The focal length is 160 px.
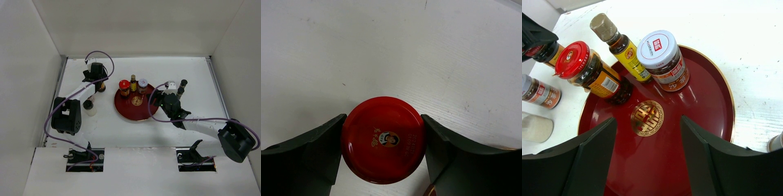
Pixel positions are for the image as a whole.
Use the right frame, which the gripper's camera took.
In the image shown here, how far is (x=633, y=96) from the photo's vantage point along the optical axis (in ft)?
1.107

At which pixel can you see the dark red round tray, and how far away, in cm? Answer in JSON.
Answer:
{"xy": [705, 118], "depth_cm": 25.9}

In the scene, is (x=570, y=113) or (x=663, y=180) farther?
(x=570, y=113)

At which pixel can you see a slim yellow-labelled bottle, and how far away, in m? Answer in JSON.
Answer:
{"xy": [620, 44], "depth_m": 0.244}

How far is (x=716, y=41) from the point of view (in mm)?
307

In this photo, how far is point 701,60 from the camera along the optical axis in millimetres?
290

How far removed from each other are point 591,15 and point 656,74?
1.493 ft

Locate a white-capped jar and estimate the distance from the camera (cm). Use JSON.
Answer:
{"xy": [660, 57], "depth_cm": 22.0}

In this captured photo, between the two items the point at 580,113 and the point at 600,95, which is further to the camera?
the point at 580,113

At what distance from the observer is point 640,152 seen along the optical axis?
0.285 metres

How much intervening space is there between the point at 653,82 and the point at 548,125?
11.60 inches

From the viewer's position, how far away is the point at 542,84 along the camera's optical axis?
41.0 cm

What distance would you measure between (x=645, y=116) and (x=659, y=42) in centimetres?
14.0

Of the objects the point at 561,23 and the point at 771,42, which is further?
the point at 561,23

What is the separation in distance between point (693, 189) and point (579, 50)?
231mm

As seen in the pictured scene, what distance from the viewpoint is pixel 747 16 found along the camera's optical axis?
0.299 metres

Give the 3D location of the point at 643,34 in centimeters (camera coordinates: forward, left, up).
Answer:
(40.2, 2.5, 16.2)

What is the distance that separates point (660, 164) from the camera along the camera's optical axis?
26.2 centimetres

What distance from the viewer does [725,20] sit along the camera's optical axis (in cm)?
31.6

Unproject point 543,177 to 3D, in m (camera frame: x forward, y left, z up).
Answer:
(0.055, 0.038, -0.027)
